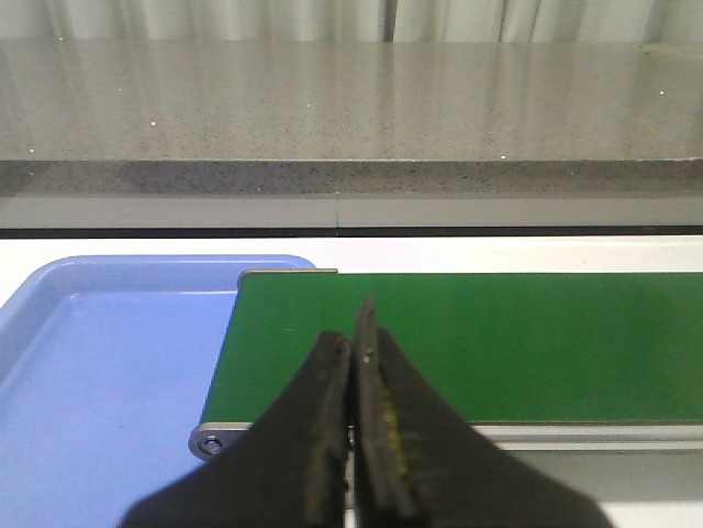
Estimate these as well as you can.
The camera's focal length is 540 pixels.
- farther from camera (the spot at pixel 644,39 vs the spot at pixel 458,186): The spot at pixel 644,39
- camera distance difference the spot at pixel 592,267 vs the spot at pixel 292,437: 19.3 inches
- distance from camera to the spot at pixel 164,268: 20.0 inches
